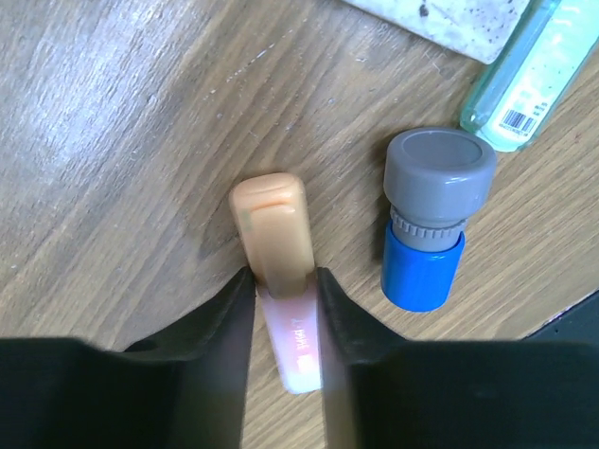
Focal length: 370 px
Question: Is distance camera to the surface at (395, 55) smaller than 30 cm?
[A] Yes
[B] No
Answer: [A] Yes

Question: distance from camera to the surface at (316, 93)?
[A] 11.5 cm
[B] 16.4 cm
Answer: [A] 11.5 cm

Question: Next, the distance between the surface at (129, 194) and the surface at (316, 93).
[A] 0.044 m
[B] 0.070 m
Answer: [B] 0.070 m

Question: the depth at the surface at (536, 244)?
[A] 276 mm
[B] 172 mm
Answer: [B] 172 mm

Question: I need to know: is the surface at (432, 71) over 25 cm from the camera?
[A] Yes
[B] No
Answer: [B] No

